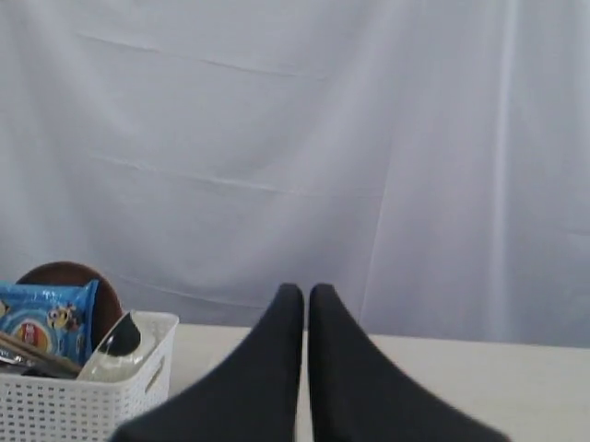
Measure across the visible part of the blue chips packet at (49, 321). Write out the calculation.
Actual size: about 7.2 cm
Endpoints: (49, 285), (49, 353)
Size in the image = 353 - 285 = 68 px
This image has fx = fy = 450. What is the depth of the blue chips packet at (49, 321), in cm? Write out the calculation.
Distance from the camera = focal length * actual size / size in the image = 450 * 7.2 / 68 = 47.6 cm
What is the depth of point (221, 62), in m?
0.927
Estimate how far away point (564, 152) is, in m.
0.924
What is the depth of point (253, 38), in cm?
91.2
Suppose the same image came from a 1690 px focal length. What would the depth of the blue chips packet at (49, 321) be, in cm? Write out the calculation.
Distance from the camera = focal length * actual size / size in the image = 1690 * 7.2 / 68 = 178.9 cm
